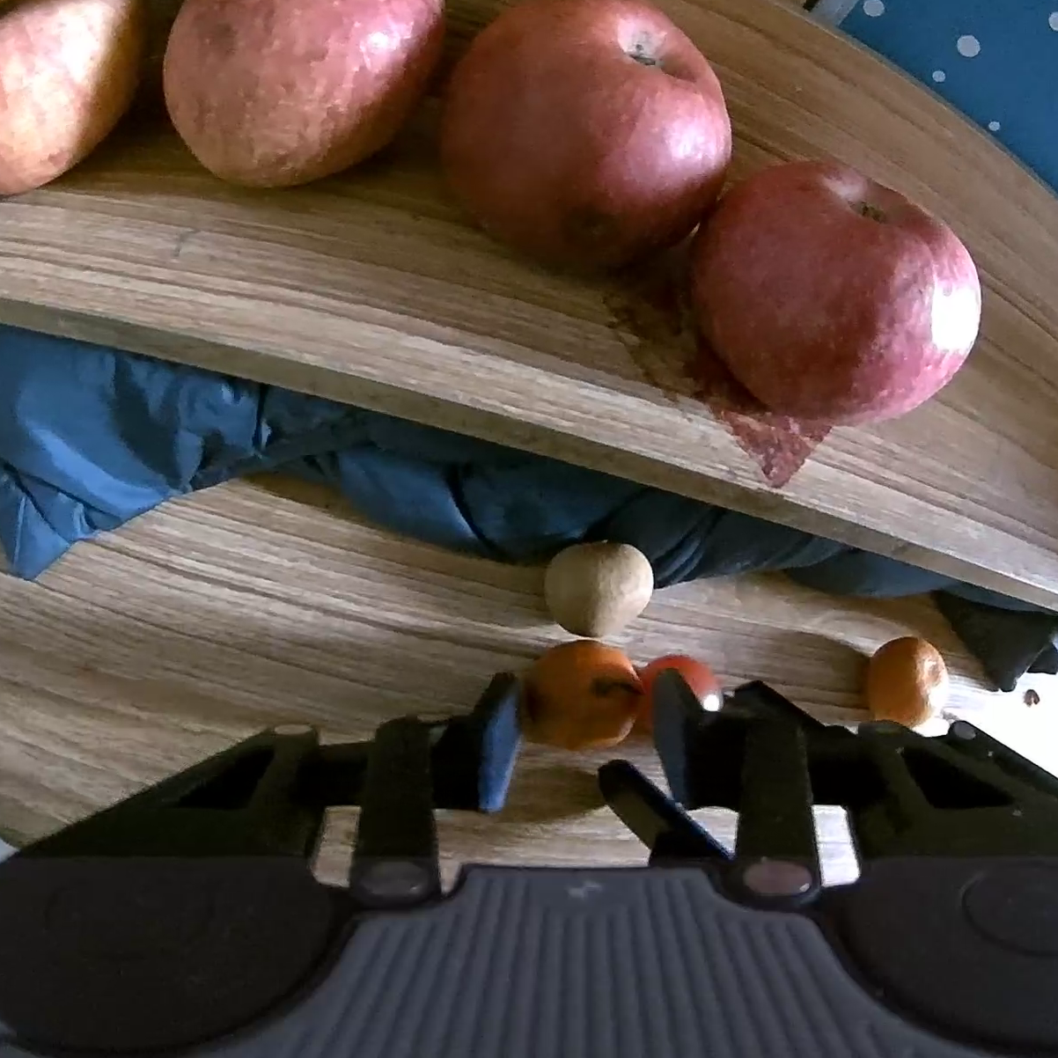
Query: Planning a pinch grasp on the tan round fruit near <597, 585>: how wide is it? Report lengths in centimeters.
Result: 3 cm
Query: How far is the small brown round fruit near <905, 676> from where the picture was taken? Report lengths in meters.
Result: 0.20 m
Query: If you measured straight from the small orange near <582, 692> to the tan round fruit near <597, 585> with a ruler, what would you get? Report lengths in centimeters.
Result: 3 cm
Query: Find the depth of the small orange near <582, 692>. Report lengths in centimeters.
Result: 16 cm
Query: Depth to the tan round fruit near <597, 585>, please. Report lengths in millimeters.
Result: 173 mm
